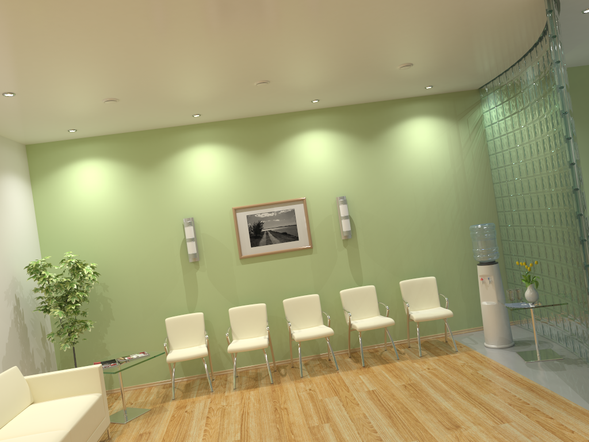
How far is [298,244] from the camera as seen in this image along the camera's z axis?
6902mm

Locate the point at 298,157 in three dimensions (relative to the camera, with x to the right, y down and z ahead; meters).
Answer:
(0.05, -0.85, 6.92)

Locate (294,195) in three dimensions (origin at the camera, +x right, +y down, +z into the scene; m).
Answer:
(0.00, -0.34, 6.91)

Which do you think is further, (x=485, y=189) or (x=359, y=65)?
(x=485, y=189)

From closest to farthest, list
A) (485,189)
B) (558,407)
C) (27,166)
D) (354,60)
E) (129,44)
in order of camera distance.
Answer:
(129,44) < (558,407) < (354,60) < (27,166) < (485,189)

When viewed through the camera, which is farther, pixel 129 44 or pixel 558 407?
pixel 558 407

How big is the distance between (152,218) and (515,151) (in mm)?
4738

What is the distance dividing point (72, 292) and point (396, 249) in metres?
4.18

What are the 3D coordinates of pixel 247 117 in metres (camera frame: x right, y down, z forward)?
(-0.64, -1.39, 6.84)

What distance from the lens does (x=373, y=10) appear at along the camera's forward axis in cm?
384

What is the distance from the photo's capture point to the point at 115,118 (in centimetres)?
593

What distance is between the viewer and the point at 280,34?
405 centimetres

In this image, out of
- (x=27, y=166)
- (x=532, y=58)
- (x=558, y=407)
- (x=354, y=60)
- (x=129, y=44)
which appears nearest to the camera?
(x=129, y=44)

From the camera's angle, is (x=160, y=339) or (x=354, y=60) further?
(x=160, y=339)

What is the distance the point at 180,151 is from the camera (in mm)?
6779

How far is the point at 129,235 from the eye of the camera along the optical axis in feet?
22.0

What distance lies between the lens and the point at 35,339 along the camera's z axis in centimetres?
608

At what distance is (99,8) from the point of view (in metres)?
3.18

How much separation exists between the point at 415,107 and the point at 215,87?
311 centimetres

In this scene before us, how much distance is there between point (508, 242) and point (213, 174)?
162 inches

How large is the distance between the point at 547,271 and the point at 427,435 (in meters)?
2.90

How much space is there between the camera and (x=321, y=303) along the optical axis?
6.92m

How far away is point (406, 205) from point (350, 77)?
7.22 ft
